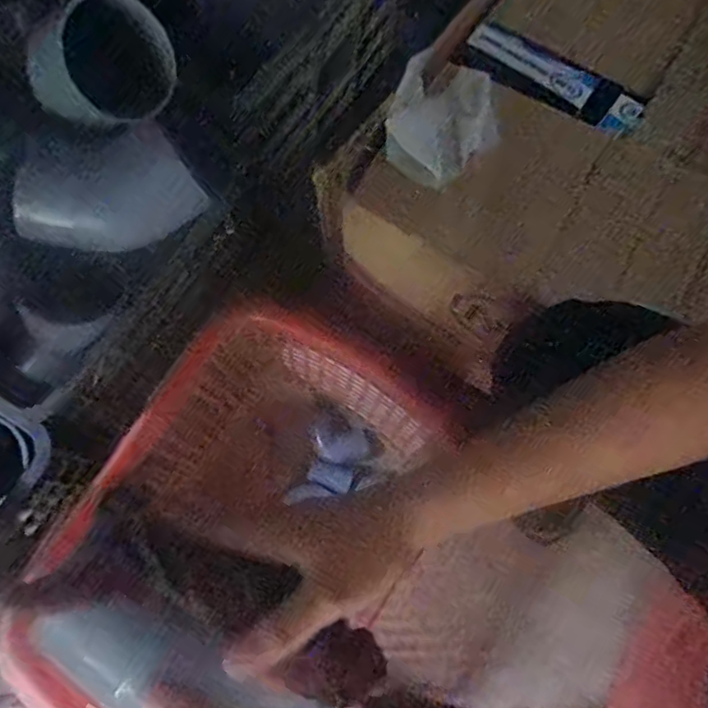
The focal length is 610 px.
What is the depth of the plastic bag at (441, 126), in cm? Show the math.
Edges: (430, 46), (430, 187)
Physical size ≈ 14.3 cm
Apparent size = 187 - 46 = 141 px
Depth = focal length × physical size / apparent size = 610 × 14.3 / 141 = 61.9 cm
